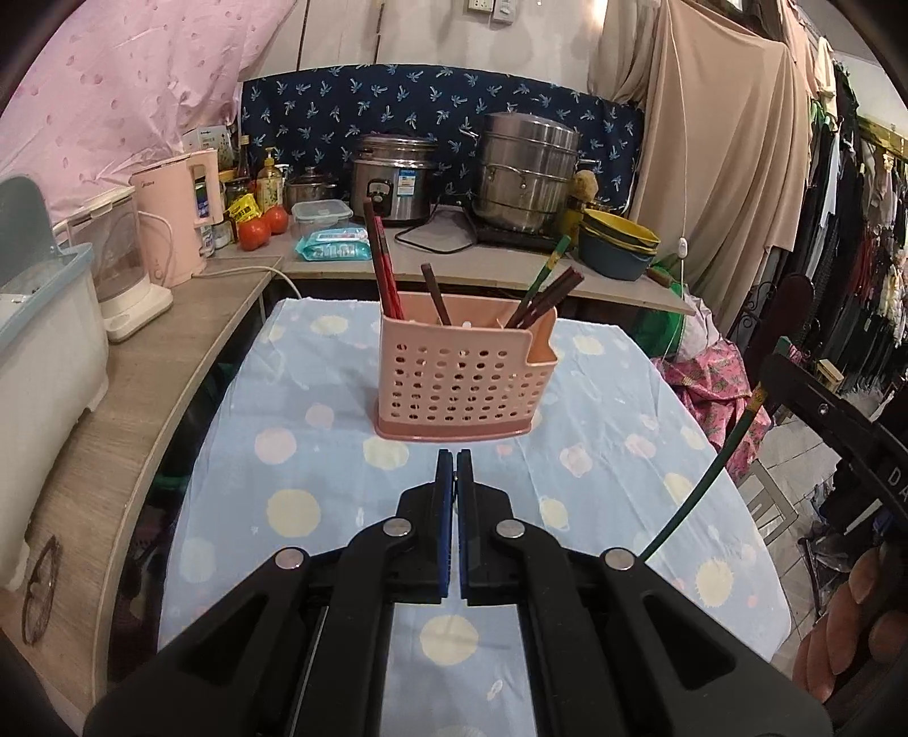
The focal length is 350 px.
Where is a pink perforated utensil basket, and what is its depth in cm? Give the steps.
Position in the image: (468, 380)
Endpoints: (379, 365), (551, 373)
Apparent size = √((551 − 379)² + (373 − 365)²) = 172 px
Actual size ≈ 17.9 cm
Depth = focal length × actual size / apparent size = 350 × 17.9 / 172 = 36.4 cm
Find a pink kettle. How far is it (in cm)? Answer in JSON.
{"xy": [181, 218], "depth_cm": 44.9}
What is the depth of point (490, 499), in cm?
9.5
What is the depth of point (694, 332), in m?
0.939
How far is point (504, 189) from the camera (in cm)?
80.6
